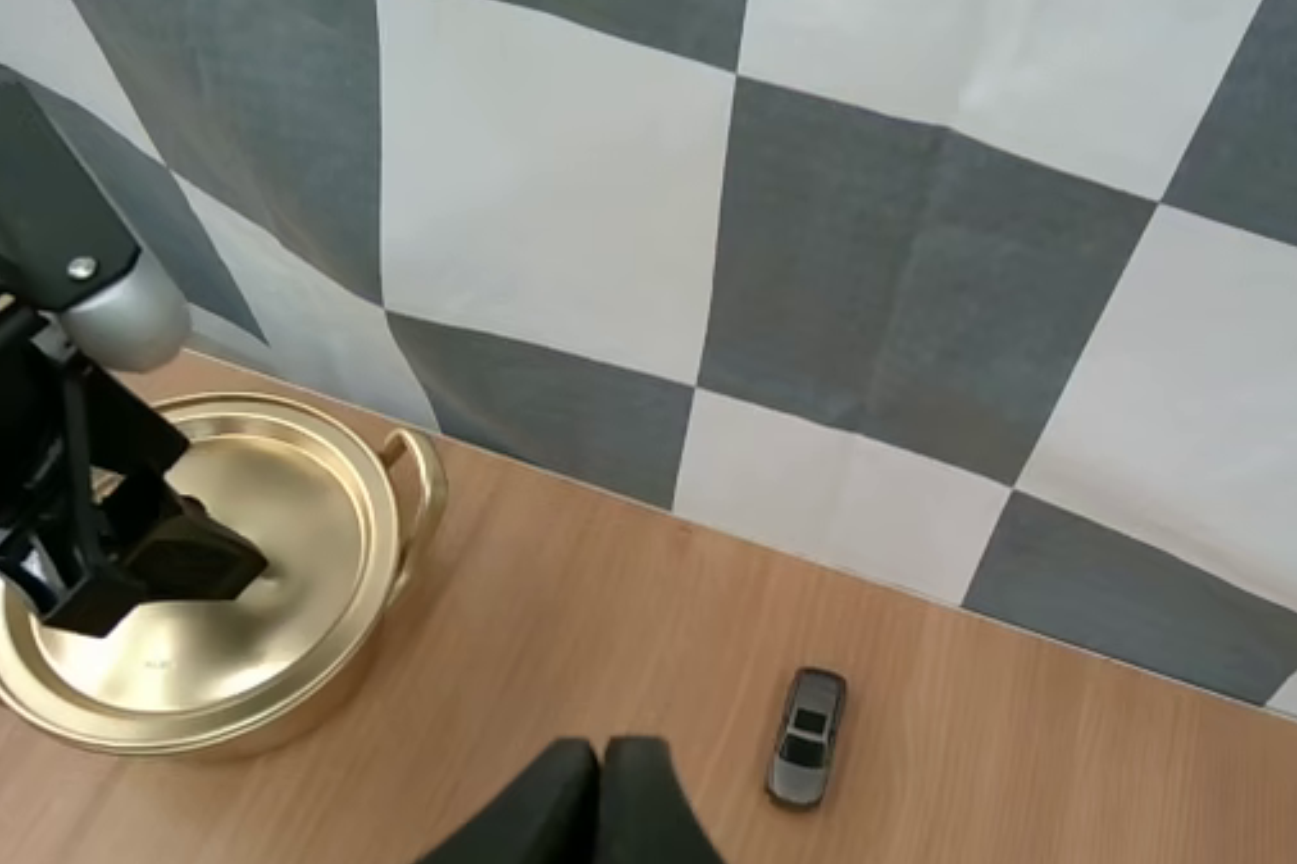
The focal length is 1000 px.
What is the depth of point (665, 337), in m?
0.466
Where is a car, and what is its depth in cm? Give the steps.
Location: (803, 739)
Endpoints: (791, 805), (823, 671)
Span in the image = sqrt((823 - 791)^2 + (805 - 671)^2) = 138 px
True span ≈ 6.3 cm
Depth = focal length * true span / span in the image = 1000 * 6.3 / 138 = 45.7 cm
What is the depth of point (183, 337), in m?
0.275
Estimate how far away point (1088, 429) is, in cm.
41.5
